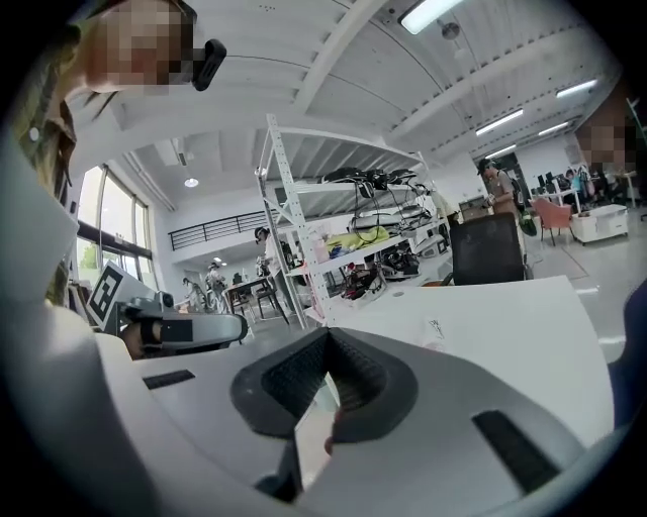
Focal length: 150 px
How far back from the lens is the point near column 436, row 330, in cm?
30.6 centimeters.
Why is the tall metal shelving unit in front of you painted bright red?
It isn't red; it's white.
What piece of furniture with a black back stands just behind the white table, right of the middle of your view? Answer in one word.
Chair
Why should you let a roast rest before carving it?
Resting helps the meat hold on to its juices, so less runs out when it is cut.
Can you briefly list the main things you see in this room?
Shelves, cables, chairs, tables, people, windows, ceiling lights, gripper
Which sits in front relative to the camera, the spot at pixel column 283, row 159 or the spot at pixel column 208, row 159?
The spot at pixel column 283, row 159.
